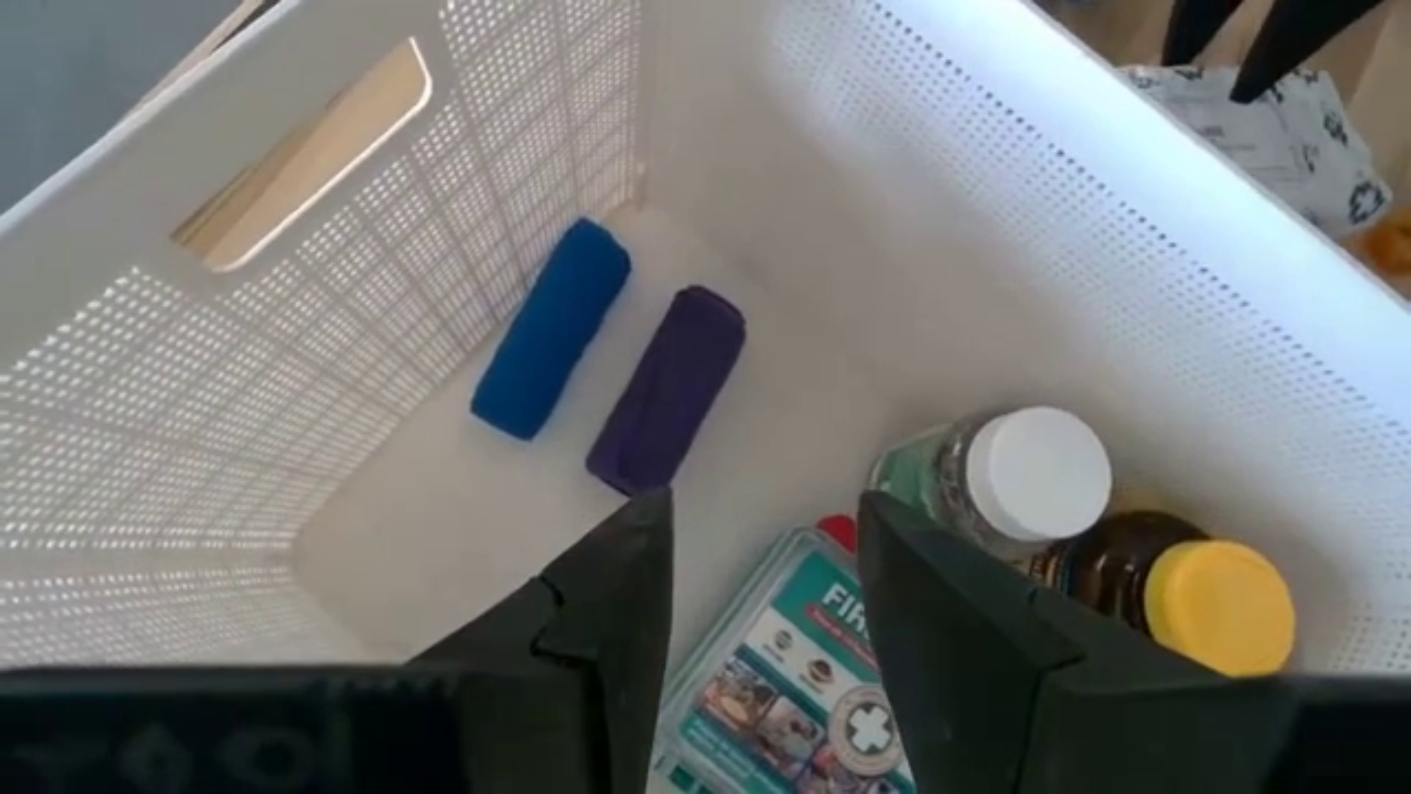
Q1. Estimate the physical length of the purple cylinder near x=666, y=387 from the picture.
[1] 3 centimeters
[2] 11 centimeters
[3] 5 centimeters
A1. [2]

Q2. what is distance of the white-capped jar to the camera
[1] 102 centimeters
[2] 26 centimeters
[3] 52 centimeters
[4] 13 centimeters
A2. [2]

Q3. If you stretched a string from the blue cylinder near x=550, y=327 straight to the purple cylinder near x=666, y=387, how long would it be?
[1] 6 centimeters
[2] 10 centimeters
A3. [1]

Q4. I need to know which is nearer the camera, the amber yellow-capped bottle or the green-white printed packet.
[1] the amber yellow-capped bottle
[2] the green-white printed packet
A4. [1]

